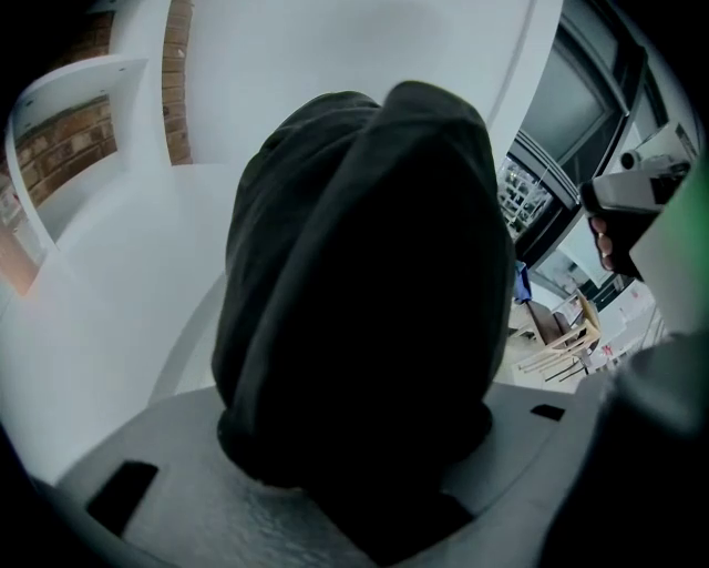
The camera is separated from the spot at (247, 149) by 41.0cm.
